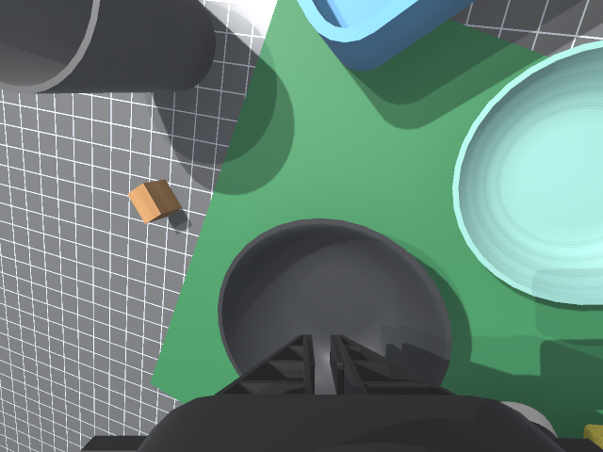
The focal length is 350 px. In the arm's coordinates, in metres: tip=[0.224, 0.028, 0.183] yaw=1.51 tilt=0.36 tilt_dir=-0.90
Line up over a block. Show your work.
Block: pixel (154, 201)
Spot straight below the gripper: (349, 274)
Offset right in the picture ≈ -0.138 m
Offset up in the picture ≈ 0.046 m
Picture right, in the arm's axes = (cos(yaw), sin(yaw)) = (cos(1.51), sin(1.51)) = (0.061, 0.998)
Picture up, in the arm's axes = (-sin(yaw), cos(yaw)) = (-0.998, 0.061)
Move = offset right × picture right + offset up × picture up = -0.138 × (0.061, 0.998) + 0.046 × (-0.998, 0.061) = (-0.054, -0.135) m
New position = tip + move = (0.224, 0.028) + (-0.054, -0.135) = (0.170, -0.107) m
Distance to move = √((-0.054)² + (-0.135)²) = 0.145 m
Already lined up (within 0.02 m)? 0.145 ≥ 0.02, so no
